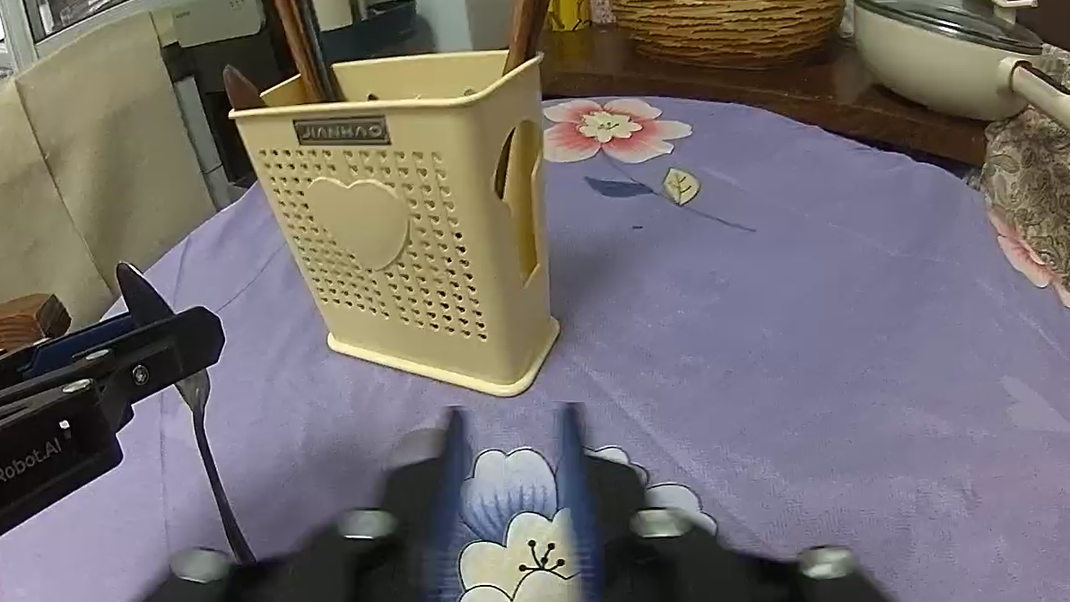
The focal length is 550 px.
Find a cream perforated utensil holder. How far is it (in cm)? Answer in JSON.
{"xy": [404, 203], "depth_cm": 22.3}
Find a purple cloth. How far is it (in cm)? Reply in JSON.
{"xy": [817, 353], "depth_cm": 25.8}
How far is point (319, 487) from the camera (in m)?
0.24
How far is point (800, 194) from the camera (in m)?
0.39
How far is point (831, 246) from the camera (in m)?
0.33
